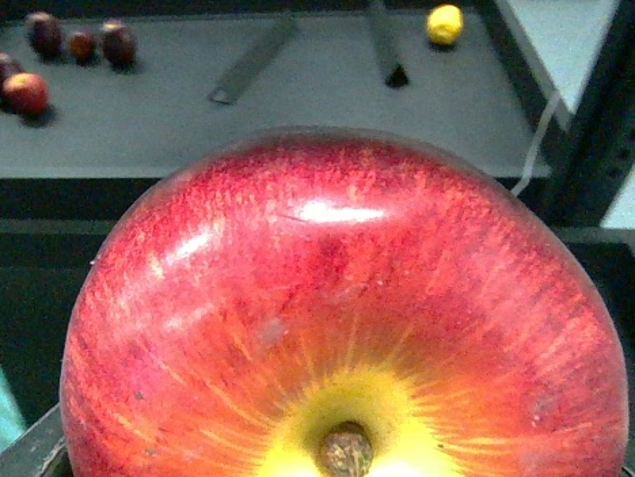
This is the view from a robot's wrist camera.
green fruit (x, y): green fruit not found
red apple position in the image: [345, 368]
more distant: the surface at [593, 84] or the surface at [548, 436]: the surface at [593, 84]
